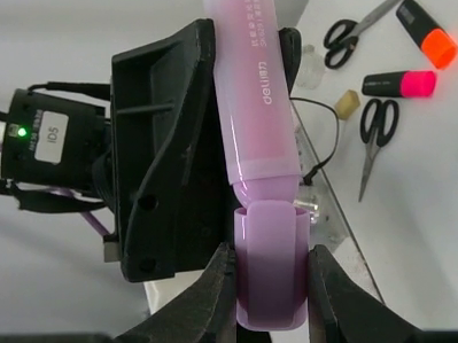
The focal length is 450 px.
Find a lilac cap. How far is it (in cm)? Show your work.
Position in the image: (271, 228)
Edge pixels: (272, 201), (272, 329)
Size in pixels = 329 - 201 = 128 px
Real size ≈ 4.0 cm
Depth = focal length × real size / size in pixels = 450 × 4.0 / 128 = 14.1 cm
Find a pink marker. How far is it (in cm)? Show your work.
Position in the image: (256, 119)
Edge pixels: (223, 138), (293, 131)
Size in pixels = √((293 - 223)² + (138 - 131)²) = 70 px
Real size ≈ 2.2 cm
Depth = focal length × real size / size in pixels = 450 × 2.2 / 70 = 14.1 cm
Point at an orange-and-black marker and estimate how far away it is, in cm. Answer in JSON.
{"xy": [432, 39], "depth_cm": 42.8}
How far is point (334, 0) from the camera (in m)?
0.625
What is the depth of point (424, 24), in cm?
44.3
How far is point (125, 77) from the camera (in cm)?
19.3
